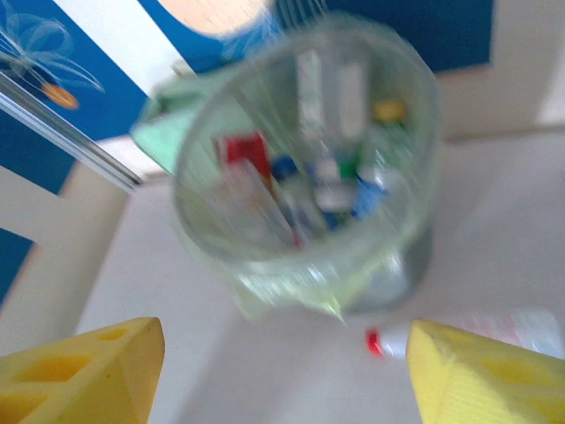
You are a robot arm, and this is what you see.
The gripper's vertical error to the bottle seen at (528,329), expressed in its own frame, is 195 mm down.
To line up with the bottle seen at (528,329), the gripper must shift right.
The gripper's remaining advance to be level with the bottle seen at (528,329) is 196 mm.
